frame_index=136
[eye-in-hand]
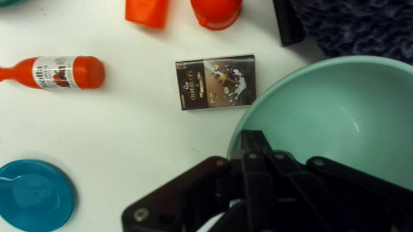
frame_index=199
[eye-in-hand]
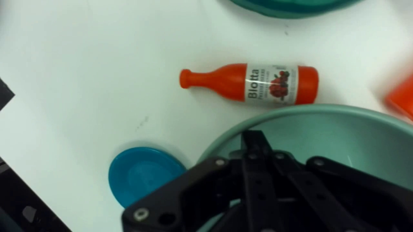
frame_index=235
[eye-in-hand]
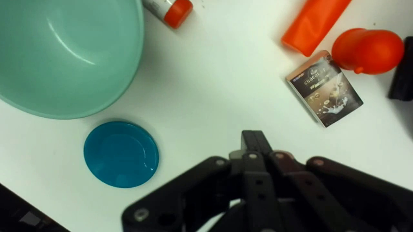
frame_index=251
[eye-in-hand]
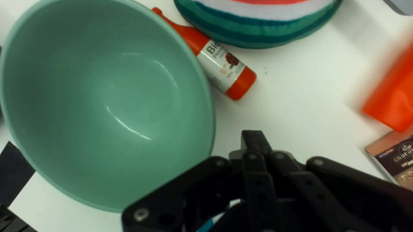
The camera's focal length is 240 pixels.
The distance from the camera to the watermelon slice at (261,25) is 18.7 cm.
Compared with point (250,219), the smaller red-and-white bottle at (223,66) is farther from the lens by 13.3 cm.
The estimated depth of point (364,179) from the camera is 10.6 cm.
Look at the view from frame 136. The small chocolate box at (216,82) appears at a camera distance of 22.6 cm.
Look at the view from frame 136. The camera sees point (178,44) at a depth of 23.7 cm.
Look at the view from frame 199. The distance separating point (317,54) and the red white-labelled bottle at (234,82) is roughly 7.4 cm.
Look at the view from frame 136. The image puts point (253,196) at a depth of 8.9 cm.
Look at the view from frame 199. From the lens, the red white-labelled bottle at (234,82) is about 19.0 cm away.
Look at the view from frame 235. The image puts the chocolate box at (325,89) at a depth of 26.6 cm.
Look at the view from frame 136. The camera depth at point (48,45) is 24.0 cm.
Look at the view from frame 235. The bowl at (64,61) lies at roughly 27.4 cm from the camera.
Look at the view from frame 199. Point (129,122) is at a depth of 25.8 cm.
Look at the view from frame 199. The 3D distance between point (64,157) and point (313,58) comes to 30.3 cm.
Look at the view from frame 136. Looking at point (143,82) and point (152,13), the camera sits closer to point (152,13).
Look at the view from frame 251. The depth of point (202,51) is 21.2 cm.
